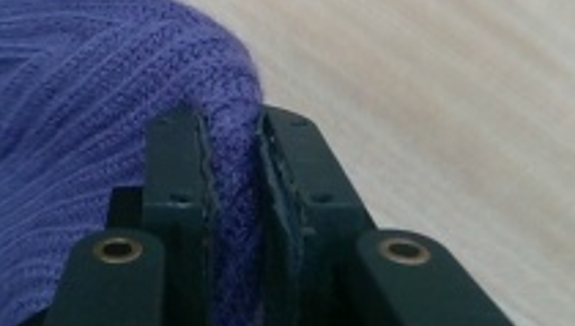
The range from the camera to the surface at (x=354, y=272) is 7.3 centimetres.
The surface at (x=354, y=272) and the surface at (x=195, y=228) are 2.0 centimetres apart.
Taking depth into account, the surface at (x=412, y=61) and the surface at (x=524, y=132) are 4.0 centimetres apart.
From the viewpoint of this photo, the surface at (x=524, y=132) is 20.1 centimetres away.
